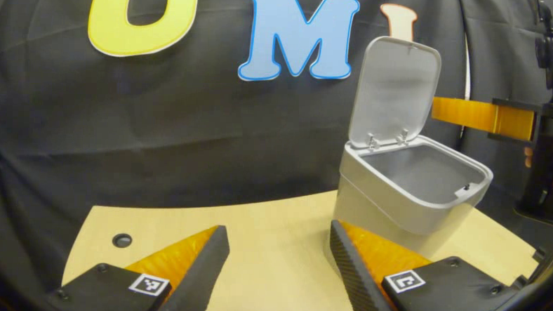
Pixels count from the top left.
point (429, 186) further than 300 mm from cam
Yes
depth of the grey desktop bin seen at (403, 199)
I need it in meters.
0.229
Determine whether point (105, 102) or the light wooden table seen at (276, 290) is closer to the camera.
light wooden table seen at (276, 290)
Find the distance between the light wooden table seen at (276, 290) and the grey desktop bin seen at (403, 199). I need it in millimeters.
318
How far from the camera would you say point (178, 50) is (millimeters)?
463
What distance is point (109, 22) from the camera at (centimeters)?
35.4
